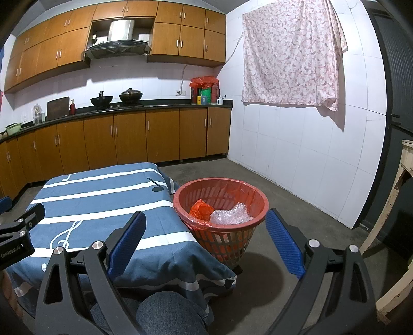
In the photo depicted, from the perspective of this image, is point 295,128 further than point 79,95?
No

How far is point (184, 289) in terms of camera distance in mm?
262

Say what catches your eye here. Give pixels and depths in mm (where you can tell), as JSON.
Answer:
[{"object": "white tiled wall", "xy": [296, 155], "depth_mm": 1315}, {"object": "crumpled orange bag", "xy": [200, 210], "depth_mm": 418}, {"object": "red basket", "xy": [260, 206]}, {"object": "flowered cloth", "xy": [291, 57], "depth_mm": 1066}, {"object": "denim-clad knee", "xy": [165, 312]}]

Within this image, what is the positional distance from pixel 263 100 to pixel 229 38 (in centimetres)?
126.1

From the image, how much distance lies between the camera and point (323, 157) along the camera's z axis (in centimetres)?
106.3

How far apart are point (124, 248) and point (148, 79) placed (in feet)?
8.048

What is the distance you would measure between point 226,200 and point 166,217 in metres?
0.293

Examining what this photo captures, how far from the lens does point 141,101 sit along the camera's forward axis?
2.035 meters

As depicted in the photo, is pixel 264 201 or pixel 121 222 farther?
pixel 264 201

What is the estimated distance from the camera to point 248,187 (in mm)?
539

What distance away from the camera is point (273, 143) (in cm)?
156.1

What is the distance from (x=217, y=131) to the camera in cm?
215.8

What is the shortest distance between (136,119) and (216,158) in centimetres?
126.7

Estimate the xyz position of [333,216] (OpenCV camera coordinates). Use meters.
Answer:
(1.096, 0.424, 0.987)

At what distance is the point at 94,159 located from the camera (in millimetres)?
1525

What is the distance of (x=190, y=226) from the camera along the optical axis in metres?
0.360

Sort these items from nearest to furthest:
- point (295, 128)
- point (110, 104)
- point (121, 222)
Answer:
1. point (121, 222)
2. point (295, 128)
3. point (110, 104)

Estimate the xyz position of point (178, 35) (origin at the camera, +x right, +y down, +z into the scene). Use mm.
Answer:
(-368, -1784, 1586)
